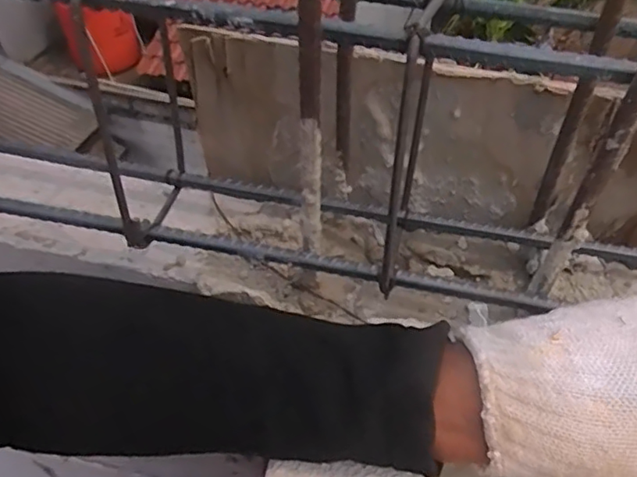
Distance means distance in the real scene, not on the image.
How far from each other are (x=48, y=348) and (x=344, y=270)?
14.7 cm

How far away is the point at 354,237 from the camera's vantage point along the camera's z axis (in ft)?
1.250

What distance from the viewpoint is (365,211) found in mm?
340

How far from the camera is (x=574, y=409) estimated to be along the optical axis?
0.205 m

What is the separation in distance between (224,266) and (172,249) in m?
0.034

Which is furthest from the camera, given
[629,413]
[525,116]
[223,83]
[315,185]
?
[223,83]

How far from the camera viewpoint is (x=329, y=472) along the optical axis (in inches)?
10.52

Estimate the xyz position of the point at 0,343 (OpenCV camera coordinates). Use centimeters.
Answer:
(-14.8, 4.8, 29.0)

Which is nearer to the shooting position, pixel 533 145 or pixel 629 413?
pixel 629 413

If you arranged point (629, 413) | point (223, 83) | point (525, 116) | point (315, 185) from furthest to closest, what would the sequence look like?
point (223, 83) → point (525, 116) → point (315, 185) → point (629, 413)

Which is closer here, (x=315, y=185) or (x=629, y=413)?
(x=629, y=413)

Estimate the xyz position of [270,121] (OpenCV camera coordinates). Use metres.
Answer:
(-0.029, -0.076, 0.367)

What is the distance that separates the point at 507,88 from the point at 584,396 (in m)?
0.170

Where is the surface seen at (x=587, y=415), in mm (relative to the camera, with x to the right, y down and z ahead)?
(100, 65, 204)

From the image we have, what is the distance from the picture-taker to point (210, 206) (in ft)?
1.277

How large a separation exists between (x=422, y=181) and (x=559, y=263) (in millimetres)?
121

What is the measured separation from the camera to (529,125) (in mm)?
310

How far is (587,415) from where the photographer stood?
0.669 ft

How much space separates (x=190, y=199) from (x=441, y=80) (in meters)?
0.185

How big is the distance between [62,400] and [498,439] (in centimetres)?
20.5

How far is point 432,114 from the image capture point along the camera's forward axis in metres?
0.322

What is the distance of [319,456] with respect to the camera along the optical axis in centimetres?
25.5
